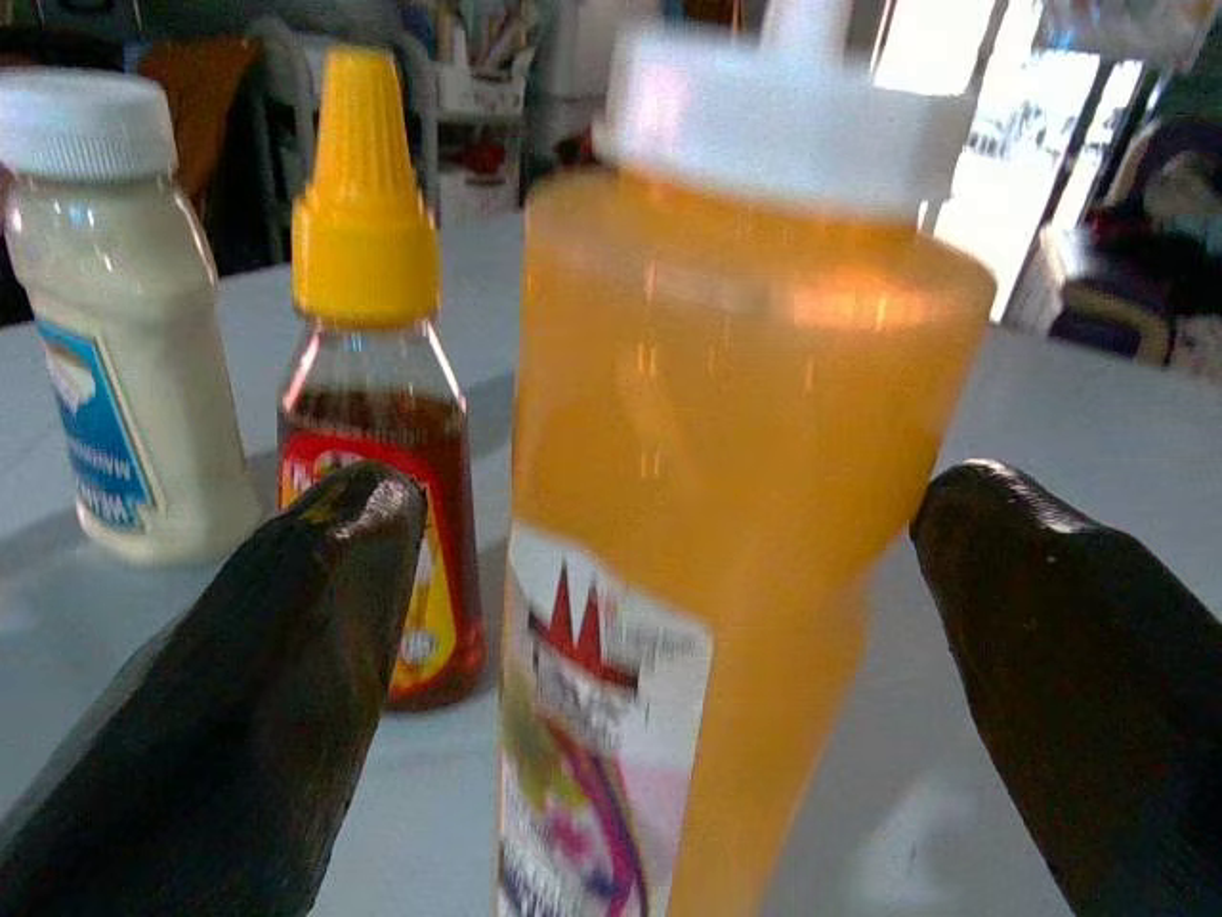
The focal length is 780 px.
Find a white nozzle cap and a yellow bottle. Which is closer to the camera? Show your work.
White nozzle cap: pixel (73, 125), depth ≈ 18.4 cm
Yellow bottle: pixel (749, 339), depth ≈ 7.1 cm
Comparison: 7.1 < 18.4
Closer to the camera: yellow bottle
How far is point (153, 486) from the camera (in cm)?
22.5
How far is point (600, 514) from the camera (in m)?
0.087
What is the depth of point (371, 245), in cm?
15.3
